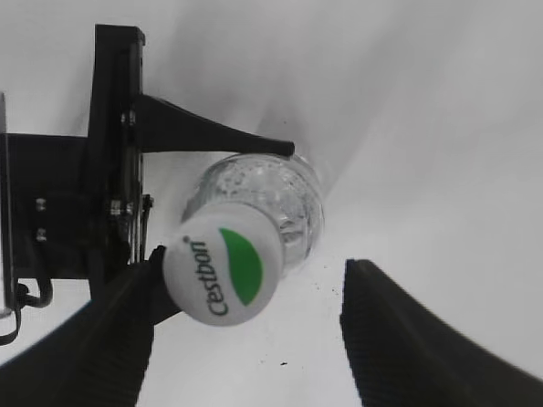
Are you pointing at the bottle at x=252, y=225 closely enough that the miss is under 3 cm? Yes.
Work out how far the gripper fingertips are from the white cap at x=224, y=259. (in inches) 0.6 in.
